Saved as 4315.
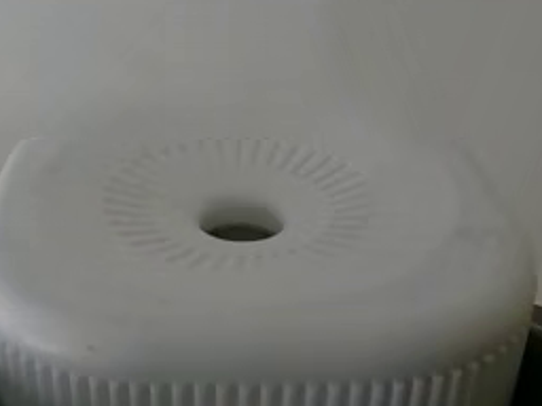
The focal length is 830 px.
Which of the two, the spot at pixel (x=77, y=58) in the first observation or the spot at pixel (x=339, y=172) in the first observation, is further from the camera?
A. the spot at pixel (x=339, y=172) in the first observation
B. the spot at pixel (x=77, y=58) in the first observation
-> B.
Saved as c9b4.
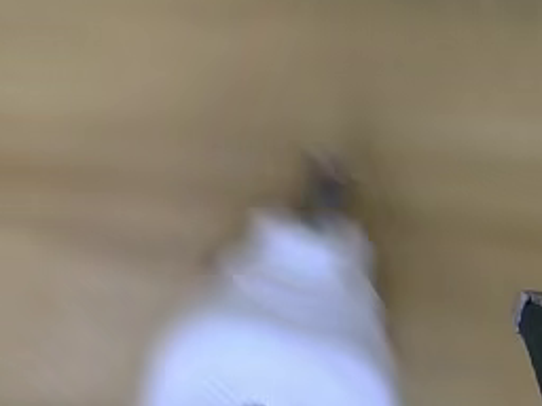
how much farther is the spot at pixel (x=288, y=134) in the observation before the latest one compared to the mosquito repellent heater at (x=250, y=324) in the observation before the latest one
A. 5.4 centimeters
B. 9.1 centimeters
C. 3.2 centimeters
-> C.
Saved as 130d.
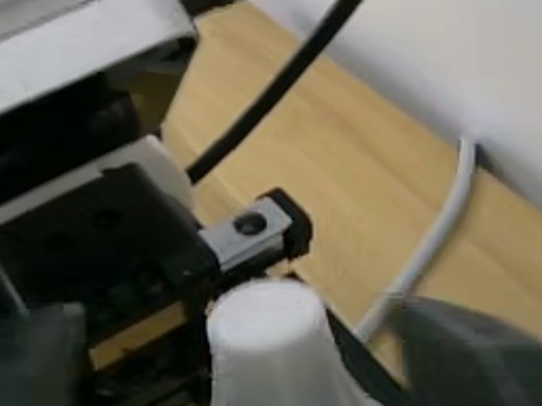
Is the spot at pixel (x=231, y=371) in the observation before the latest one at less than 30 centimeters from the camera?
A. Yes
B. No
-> A.
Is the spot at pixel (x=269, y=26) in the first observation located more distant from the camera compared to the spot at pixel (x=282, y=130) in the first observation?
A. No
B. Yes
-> B.
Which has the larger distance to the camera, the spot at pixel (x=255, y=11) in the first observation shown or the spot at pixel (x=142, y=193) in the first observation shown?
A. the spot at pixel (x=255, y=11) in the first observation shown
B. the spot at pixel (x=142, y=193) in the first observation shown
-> A.
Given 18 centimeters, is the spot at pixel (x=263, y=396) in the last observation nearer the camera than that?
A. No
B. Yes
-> B.
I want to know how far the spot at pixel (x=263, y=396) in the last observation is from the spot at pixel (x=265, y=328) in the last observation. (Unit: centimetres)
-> 0.8 centimeters
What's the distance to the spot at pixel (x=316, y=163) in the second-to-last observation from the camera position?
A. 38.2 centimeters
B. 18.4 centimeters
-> B.
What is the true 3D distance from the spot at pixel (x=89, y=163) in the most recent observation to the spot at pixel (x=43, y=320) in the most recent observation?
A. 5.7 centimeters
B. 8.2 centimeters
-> A.
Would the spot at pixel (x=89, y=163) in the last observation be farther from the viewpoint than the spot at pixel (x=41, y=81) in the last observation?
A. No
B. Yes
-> B.
